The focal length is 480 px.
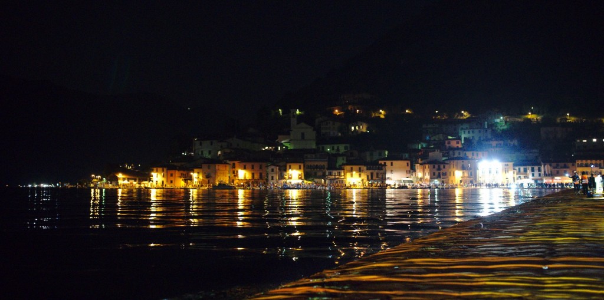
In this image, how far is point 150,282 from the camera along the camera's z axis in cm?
937

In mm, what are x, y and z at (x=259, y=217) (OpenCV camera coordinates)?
(-2209, 3504, 24750)

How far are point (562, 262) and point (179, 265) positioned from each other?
7.89 meters

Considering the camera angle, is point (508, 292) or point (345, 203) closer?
point (508, 292)

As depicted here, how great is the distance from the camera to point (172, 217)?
24922mm

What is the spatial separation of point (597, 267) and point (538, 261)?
787 mm

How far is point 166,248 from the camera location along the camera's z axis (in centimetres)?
1365

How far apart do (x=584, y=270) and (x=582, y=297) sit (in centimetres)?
138

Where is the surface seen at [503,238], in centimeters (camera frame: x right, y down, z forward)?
(402, 178, 956)

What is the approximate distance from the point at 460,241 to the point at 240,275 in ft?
14.8

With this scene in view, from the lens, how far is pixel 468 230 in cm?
1237

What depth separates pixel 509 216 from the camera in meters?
17.0

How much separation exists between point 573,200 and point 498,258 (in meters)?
20.2

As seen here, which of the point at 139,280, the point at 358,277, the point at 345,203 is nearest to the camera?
the point at 358,277

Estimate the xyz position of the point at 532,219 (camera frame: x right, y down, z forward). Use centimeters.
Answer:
(682, 206, 1420)

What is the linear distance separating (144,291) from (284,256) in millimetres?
4045

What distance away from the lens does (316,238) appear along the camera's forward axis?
15.4 meters

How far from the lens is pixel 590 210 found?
15.7m

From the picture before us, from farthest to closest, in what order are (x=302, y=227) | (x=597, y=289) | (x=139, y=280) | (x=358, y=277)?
(x=302, y=227), (x=139, y=280), (x=358, y=277), (x=597, y=289)

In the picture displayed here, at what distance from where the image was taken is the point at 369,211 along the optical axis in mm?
29312

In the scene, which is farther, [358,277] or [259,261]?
[259,261]

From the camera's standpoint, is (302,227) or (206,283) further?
(302,227)

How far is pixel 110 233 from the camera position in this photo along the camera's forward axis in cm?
1772
